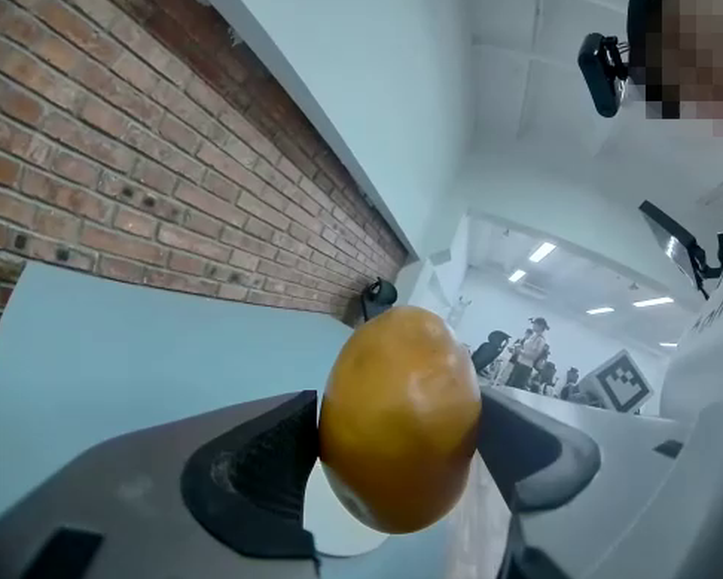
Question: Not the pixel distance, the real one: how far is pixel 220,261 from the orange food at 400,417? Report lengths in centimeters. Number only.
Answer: 76.7

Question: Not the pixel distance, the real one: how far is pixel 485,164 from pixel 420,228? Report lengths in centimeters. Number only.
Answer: 118.7

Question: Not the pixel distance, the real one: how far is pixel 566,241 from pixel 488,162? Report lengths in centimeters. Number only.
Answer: 113.3

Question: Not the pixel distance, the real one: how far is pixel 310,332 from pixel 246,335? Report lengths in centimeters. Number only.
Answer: 30.5

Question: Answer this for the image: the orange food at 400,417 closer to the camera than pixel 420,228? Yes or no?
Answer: Yes.

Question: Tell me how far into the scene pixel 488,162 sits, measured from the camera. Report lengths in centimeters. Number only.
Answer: 193.6

